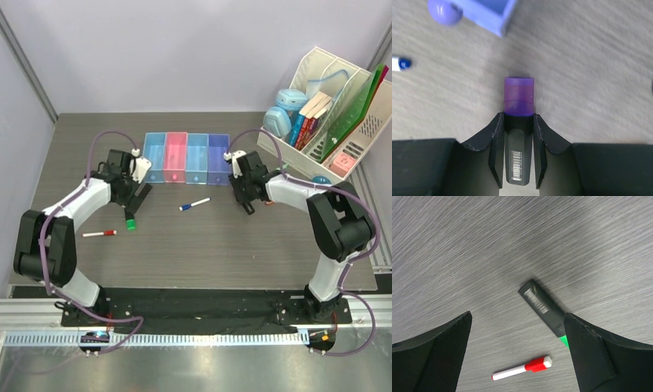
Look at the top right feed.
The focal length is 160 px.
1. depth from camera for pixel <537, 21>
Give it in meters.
0.132 m
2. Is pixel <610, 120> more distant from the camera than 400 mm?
Nope
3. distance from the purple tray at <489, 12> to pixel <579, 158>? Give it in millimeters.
58 mm
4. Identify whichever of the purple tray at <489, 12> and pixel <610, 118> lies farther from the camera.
Pixel <610, 118>
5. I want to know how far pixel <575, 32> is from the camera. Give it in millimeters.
136 mm
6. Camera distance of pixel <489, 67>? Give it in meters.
0.140 m
